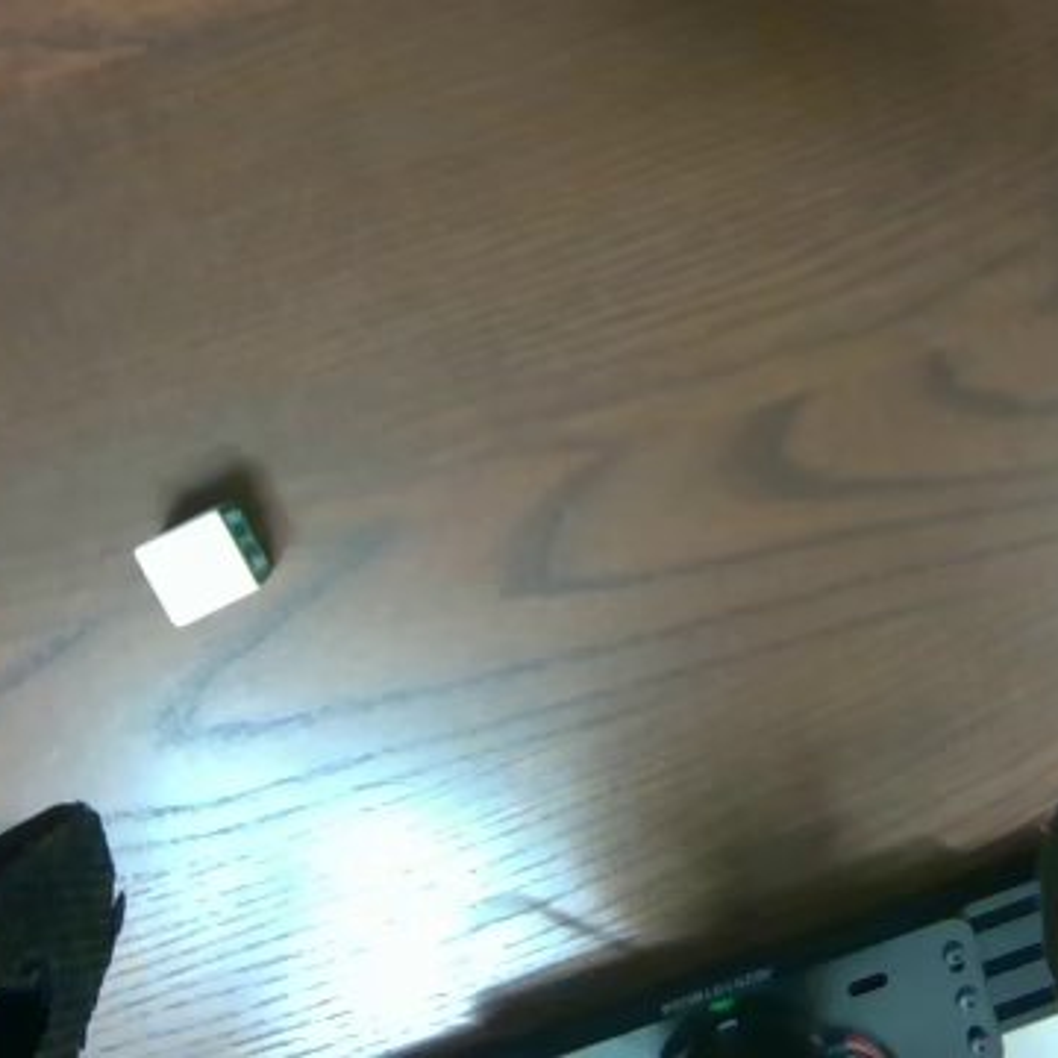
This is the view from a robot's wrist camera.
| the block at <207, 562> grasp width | 0.04 m |
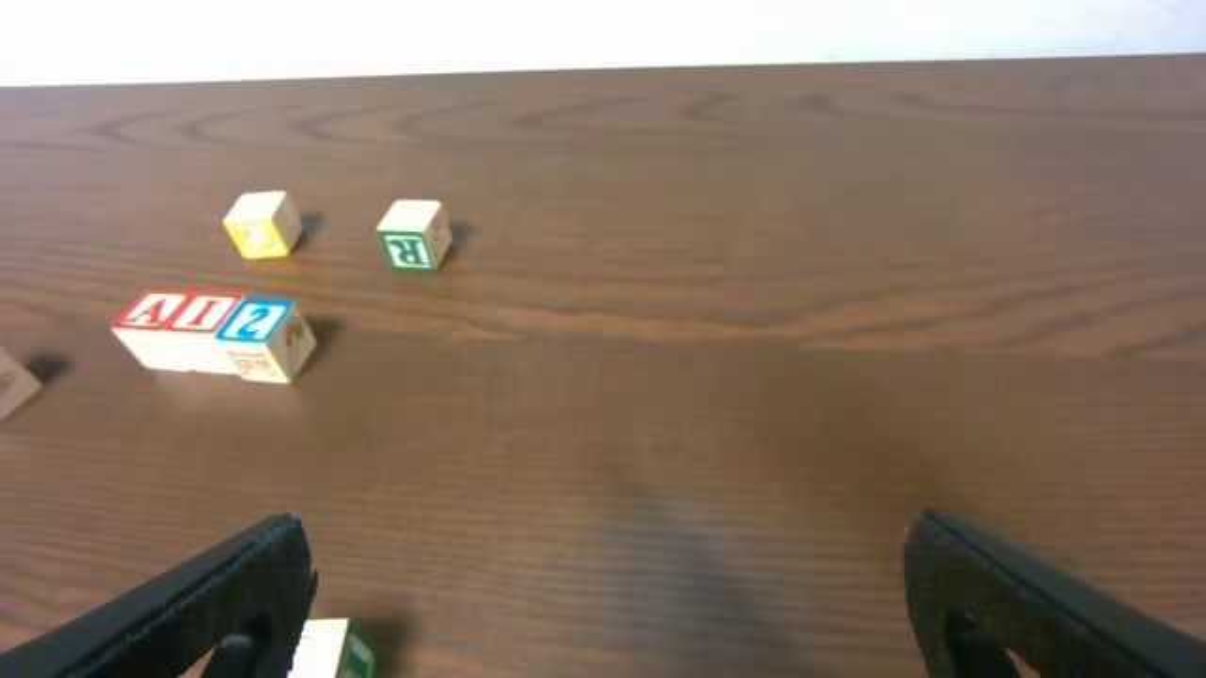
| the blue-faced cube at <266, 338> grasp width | 0.04 m |
